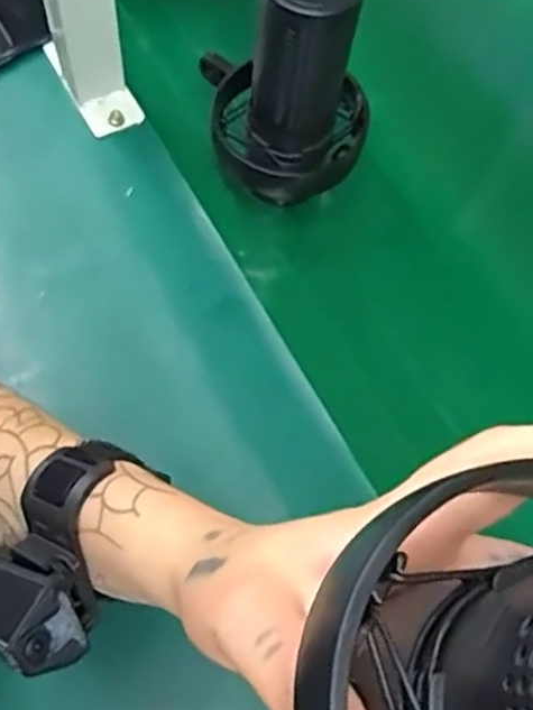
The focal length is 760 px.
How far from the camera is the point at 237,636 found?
0.660 ft

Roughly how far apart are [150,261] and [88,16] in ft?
0.53

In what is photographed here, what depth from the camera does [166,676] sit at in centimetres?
42.9

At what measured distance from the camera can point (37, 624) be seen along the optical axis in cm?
27.3

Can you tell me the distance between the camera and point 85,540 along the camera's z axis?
0.29 m

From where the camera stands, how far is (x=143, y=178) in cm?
52.7

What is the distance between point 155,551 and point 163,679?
0.20m

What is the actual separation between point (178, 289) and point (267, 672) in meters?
0.34

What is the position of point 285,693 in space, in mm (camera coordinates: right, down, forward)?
(4, 82, 186)

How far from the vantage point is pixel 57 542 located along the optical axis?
30.4 centimetres

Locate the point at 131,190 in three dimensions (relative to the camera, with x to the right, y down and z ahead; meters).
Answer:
(-0.096, -0.117, 0.526)

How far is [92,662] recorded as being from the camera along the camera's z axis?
0.43 m

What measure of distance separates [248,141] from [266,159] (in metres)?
0.02

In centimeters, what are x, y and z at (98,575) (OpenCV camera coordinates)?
(-6.8, 8.8, 30.0)

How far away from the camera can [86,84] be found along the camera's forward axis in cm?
52.3

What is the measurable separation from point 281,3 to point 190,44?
0.707 ft

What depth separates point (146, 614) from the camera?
0.44 metres
